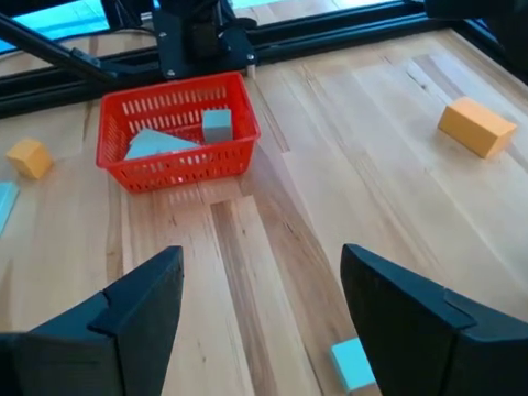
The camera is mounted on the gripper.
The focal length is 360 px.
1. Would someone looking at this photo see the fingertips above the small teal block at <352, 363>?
yes
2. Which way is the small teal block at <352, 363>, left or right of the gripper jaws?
right
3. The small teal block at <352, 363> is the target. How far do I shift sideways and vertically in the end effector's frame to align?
7.2 centimeters right; 13.7 centimeters down
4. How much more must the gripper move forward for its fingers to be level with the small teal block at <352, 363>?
9.4 centimeters
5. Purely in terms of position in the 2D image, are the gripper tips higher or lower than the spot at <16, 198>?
lower
